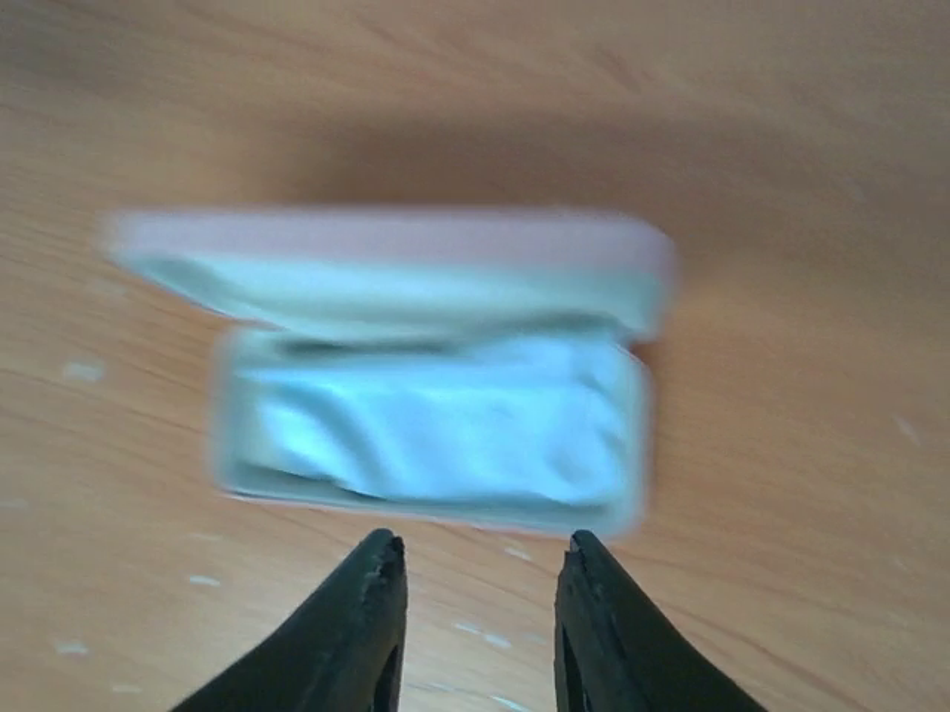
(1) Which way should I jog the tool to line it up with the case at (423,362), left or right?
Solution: left
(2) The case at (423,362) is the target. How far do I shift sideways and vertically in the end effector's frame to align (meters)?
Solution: 0.021 meters to the left and 0.028 meters down
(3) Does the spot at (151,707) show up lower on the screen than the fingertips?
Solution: yes
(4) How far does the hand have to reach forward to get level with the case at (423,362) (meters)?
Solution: approx. 0.115 meters
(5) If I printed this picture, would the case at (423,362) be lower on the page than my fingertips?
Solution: no
